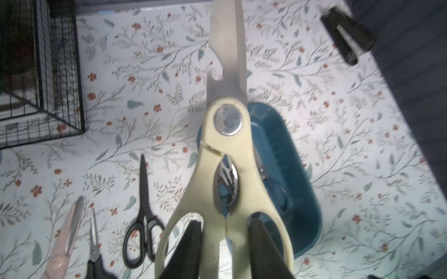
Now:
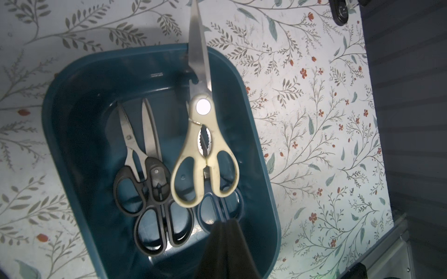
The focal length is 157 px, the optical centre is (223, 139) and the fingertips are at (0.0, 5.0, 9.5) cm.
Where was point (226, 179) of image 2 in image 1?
[273, 179]
